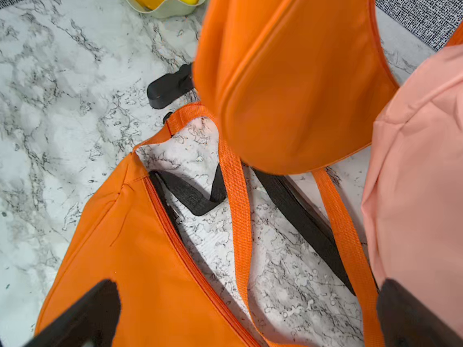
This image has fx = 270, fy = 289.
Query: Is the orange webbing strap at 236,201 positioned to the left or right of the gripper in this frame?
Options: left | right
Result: left
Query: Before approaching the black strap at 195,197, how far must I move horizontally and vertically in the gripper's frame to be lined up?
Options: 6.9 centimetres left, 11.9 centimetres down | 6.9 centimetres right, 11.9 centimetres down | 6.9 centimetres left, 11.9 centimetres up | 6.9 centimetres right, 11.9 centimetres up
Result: 6.9 centimetres left, 11.9 centimetres down
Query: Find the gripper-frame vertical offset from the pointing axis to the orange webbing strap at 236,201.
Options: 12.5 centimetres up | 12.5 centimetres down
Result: 12.5 centimetres down
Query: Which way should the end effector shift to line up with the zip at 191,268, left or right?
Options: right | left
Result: left
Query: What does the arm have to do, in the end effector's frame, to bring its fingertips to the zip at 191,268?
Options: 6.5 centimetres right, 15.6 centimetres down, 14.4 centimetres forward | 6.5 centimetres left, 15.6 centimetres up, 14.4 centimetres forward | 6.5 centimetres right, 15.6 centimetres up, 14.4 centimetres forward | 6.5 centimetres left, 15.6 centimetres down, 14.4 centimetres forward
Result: 6.5 centimetres left, 15.6 centimetres down, 14.4 centimetres forward
